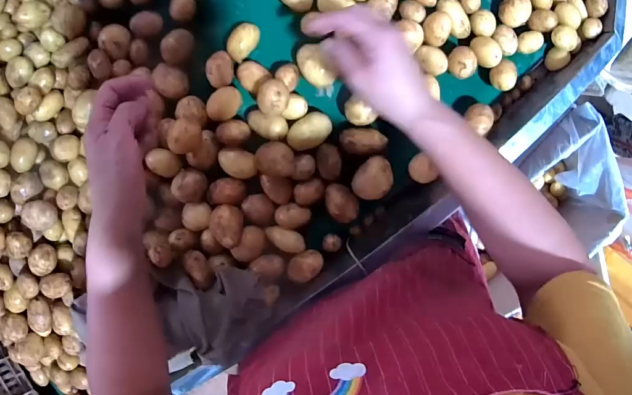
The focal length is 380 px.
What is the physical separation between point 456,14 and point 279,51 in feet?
0.75

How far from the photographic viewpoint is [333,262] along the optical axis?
484 millimetres

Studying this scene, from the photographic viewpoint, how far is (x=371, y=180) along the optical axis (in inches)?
17.28

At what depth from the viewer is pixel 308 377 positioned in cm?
22.0

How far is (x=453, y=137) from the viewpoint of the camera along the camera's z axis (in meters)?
0.32

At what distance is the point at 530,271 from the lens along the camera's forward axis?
1.014ft

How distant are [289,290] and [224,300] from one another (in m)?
0.09

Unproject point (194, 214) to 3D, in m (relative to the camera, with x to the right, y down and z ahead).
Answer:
(-0.152, 0.023, 0.459)

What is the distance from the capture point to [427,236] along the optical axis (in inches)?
16.60

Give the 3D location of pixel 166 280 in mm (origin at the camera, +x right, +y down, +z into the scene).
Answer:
(-182, 104, 433)

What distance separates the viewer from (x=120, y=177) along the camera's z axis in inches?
11.06

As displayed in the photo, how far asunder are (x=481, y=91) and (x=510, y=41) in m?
0.08

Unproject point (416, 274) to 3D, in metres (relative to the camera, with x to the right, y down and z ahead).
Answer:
(0.098, 0.074, 0.356)

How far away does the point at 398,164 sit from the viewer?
18.22 inches

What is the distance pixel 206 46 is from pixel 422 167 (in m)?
0.31

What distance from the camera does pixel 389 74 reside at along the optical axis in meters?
0.32
